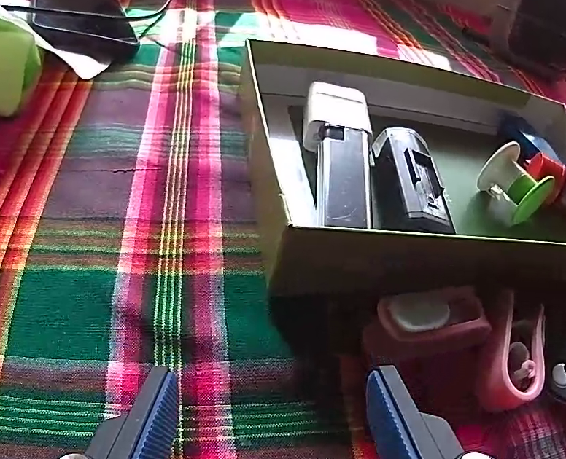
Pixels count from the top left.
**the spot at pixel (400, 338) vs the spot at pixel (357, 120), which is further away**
spot at pixel (357, 120)

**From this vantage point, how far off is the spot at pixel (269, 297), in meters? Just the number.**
0.161

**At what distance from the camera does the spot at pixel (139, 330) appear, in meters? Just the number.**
0.141

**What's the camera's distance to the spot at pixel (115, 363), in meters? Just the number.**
0.132

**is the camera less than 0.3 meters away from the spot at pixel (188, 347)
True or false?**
true

